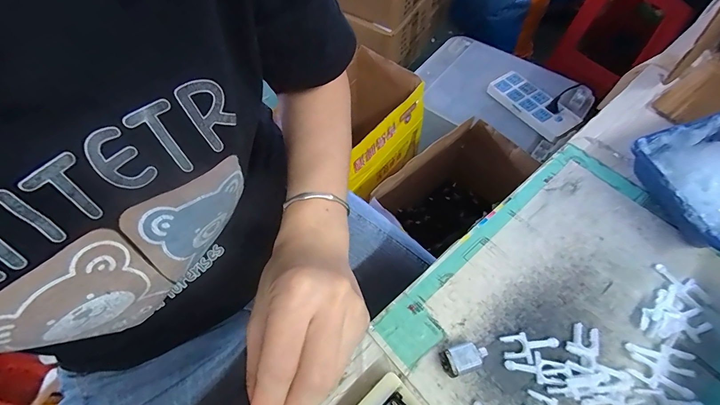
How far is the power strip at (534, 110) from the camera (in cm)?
86.4
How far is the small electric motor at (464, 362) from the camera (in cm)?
25.5
